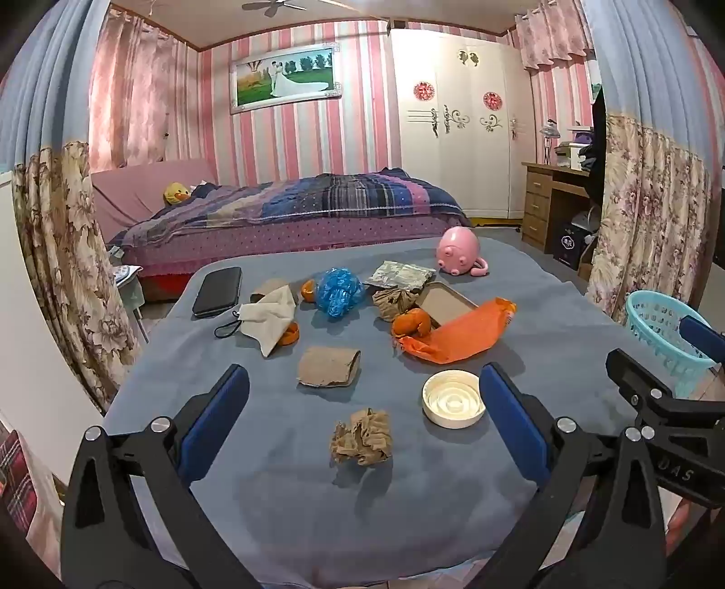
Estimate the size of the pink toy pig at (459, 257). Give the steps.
Real size ~ 8.7 cm
Edge pixels: (449, 228), (466, 273)
Size in the image = sqrt((466 - 449)**2 + (273 - 228)**2) = 48 px
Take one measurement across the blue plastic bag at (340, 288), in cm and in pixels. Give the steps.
Real size ~ 7.0 cm
Edge pixels: (319, 308), (356, 275)
Size in the image = sqrt((356 - 319)**2 + (308 - 275)**2) = 50 px
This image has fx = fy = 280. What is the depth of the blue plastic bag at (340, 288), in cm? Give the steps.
Depth = focal length * real size / size in the image = 280 * 7.0 / 50 = 39.2 cm
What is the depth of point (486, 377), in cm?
10.2
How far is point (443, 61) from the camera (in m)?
2.022
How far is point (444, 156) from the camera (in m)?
2.461
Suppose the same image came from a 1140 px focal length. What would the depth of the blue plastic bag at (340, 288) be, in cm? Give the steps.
Depth = focal length * real size / size in the image = 1140 * 7.0 / 50 = 159.6 cm
